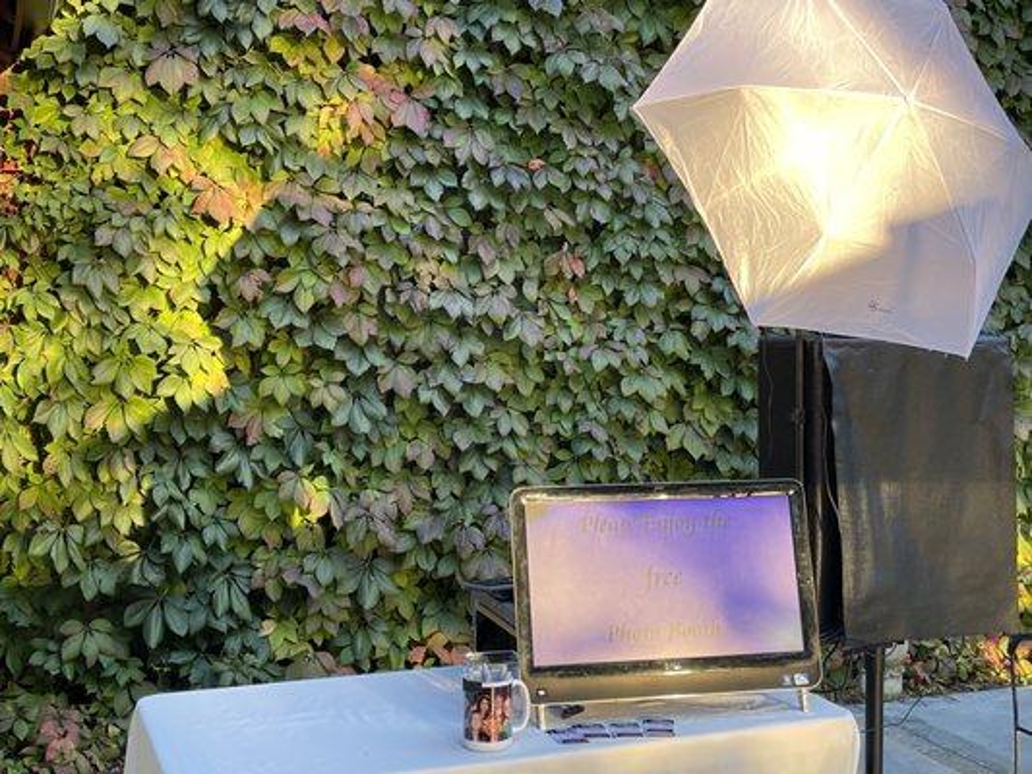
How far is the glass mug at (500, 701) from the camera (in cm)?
184.3
